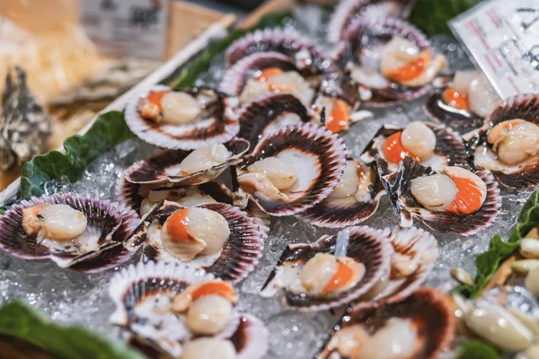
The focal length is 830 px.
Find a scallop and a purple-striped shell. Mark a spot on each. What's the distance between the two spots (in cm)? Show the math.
Scallop: pixel (194, 232), depth ≈ 49.9 cm
Purple-striped shell: pixel (217, 262), depth ≈ 50.3 cm
Gap across the image ≈ 2.3 cm
Depth gap = 50.3 - 49.9 = 0.4 cm
Distance = √(gap across the image² + depth gap²) = √(2.3² + 0.4²) = 2.3 cm
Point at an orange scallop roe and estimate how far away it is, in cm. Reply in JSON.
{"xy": [410, 69], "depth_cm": 63.4}
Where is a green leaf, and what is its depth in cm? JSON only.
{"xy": [222, 47], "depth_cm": 69.2}
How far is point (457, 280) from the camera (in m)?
0.484
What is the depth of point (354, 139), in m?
0.603
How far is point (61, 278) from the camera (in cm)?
50.8
